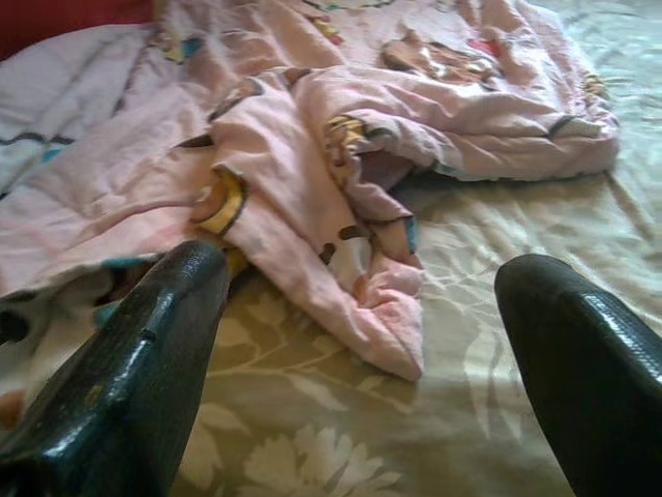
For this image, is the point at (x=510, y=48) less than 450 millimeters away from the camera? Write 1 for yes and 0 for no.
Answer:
0
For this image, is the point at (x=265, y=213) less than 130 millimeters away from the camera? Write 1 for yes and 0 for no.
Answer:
0
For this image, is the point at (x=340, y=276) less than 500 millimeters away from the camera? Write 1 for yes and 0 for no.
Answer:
1
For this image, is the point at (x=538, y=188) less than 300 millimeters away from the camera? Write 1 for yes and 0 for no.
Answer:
0
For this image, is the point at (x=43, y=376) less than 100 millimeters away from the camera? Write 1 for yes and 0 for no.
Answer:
0
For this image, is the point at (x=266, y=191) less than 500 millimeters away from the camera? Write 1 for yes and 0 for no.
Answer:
1
